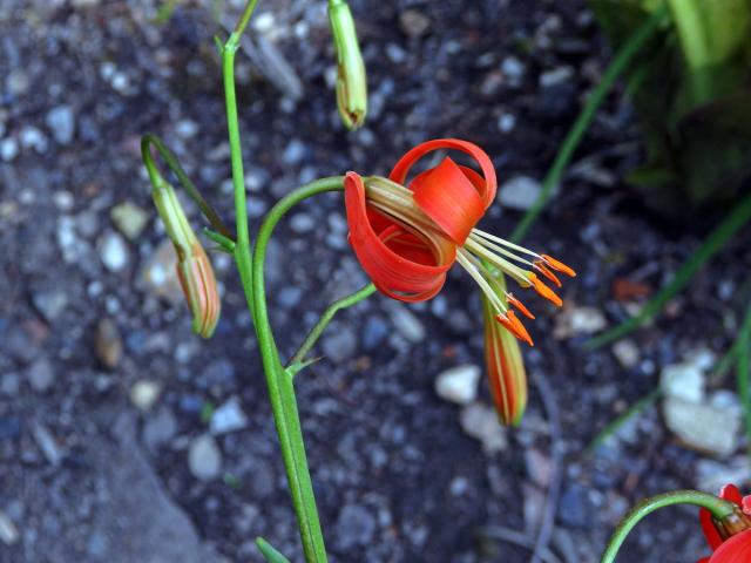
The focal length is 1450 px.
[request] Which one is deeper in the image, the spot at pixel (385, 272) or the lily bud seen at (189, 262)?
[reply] the lily bud seen at (189, 262)
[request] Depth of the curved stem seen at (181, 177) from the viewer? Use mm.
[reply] about 315 millimeters
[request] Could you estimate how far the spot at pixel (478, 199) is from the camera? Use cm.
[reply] about 28.6 centimeters
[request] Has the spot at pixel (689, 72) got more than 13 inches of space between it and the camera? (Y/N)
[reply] Y
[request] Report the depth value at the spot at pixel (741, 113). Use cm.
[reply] about 46.6 centimeters
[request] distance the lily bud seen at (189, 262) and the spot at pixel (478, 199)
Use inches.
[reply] about 3.3 inches
